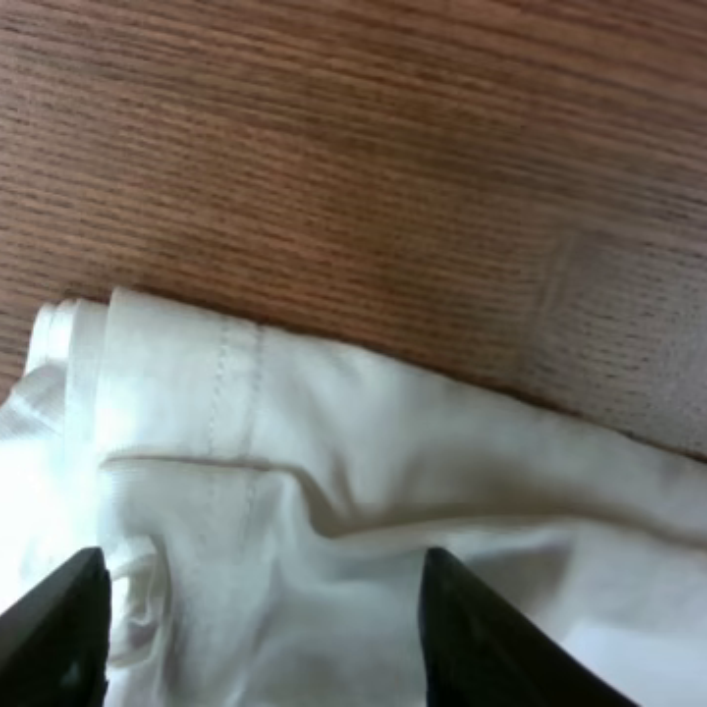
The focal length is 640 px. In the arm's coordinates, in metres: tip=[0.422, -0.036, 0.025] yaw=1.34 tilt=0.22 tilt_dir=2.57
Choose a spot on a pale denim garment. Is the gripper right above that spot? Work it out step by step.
Pale denim garment: at (218, 444)
Spot straight below the gripper: (255, 506)
Gap right in the picture ≈ -0.007 m
Gap up in the picture ≈ 0.011 m
Picture right, in the arm's axes = (cos(yaw), sin(yaw)) = (cos(1.34), sin(1.34)) = (0.229, 0.973)
Picture up, in the arm's axes = (-sin(yaw), cos(yaw)) = (-0.973, 0.229)
Move = gap right × picture right + gap up × picture up = -0.007 × (0.229, 0.973) + 0.011 × (-0.973, 0.229) = (-0.012, -0.004) m
New position = tip + move = (0.422, -0.036) + (-0.012, -0.004) = (0.410, -0.040) m
Length of the move = √((-0.012)² + (-0.004)²) = 0.013 m
Lined up (within 0.02 m)? 0.013 < 0.02, so yes
